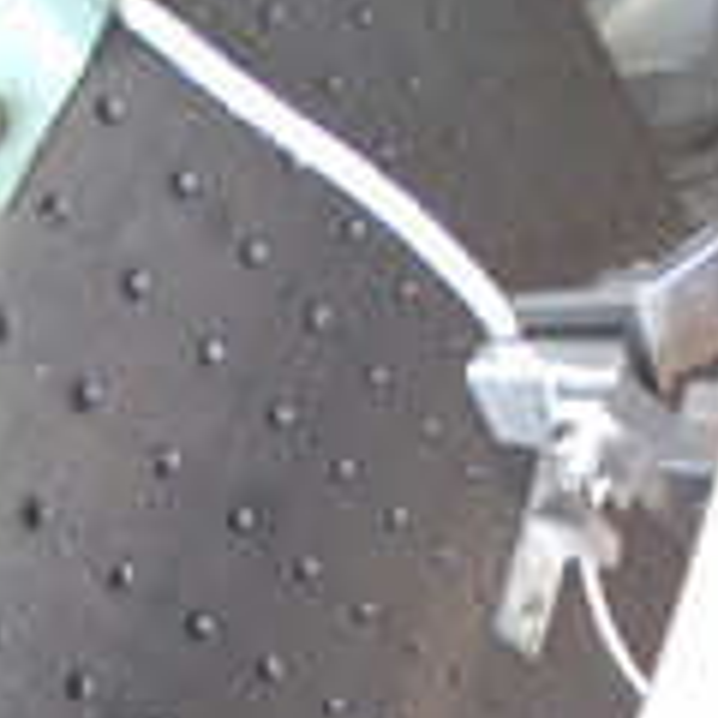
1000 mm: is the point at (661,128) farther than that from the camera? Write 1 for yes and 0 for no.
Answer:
0
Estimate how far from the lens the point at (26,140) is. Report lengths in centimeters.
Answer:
13.1
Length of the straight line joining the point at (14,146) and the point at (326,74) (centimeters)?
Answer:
9.3
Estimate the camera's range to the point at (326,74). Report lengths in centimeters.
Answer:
18.5
